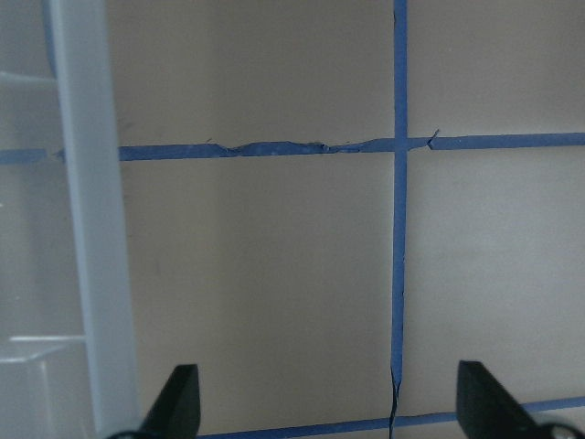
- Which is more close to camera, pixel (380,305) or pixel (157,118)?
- pixel (157,118)
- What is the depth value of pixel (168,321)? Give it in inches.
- roughly 13.0 in
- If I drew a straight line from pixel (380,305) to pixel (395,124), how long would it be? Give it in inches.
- roughly 5.7 in
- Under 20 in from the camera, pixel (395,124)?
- yes
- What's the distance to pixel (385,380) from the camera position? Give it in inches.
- roughly 14.1 in
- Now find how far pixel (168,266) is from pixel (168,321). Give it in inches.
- roughly 1.8 in
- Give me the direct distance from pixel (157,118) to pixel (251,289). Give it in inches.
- roughly 5.7 in
